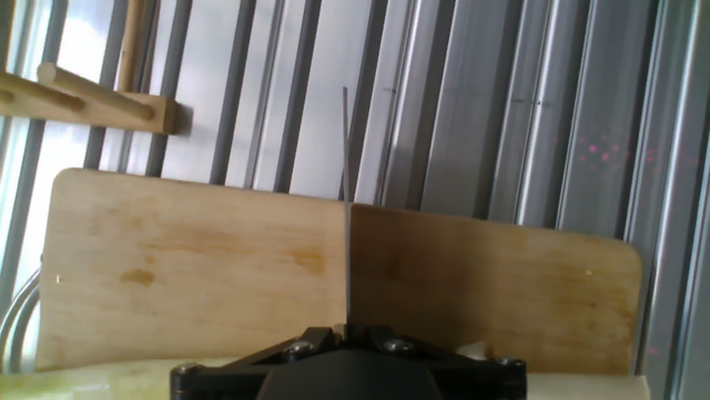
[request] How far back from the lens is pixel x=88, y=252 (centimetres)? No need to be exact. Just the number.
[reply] 29
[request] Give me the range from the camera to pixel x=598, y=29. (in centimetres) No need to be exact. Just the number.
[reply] 30
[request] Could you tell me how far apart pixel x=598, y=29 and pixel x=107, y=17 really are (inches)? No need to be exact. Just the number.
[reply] 12
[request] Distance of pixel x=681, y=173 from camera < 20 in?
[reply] Yep
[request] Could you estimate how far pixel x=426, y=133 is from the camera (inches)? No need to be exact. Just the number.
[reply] 12
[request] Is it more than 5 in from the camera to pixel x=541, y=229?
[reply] Yep
